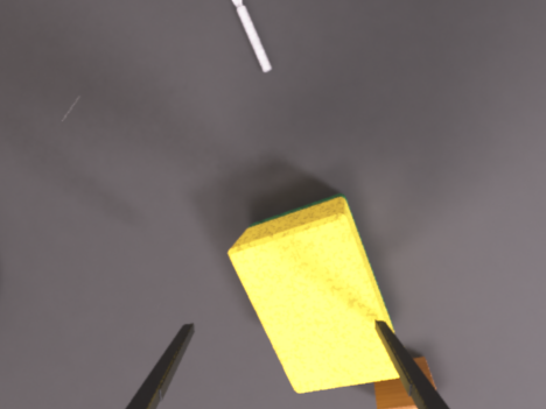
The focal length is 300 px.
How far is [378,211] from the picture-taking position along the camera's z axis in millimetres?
152

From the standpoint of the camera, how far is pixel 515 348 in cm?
15.6

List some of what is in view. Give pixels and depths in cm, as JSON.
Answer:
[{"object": "sponge", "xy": [315, 295], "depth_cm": 13.2}]

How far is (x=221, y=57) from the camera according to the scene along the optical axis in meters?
0.15

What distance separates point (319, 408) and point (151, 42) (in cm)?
24.3

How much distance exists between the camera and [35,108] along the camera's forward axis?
180 mm

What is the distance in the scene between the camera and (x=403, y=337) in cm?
16.9

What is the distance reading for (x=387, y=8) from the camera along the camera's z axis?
0.417 feet

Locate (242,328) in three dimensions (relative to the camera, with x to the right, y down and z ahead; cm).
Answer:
(-2.0, 8.1, 19.3)

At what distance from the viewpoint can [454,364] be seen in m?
0.17

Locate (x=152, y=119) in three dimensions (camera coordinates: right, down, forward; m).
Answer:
(-0.064, -0.045, 0.165)

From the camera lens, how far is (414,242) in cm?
15.2
